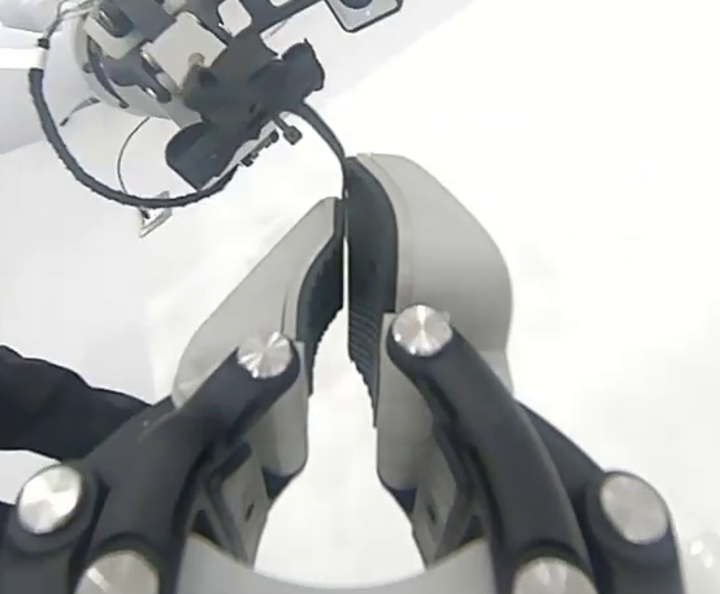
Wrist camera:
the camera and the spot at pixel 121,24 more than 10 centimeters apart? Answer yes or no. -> yes
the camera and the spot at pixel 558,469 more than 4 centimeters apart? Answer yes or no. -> yes
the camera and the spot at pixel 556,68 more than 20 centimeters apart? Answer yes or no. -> yes
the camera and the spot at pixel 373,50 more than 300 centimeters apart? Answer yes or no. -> no
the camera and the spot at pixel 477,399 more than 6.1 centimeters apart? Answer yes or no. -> yes
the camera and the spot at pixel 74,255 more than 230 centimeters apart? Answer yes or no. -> no
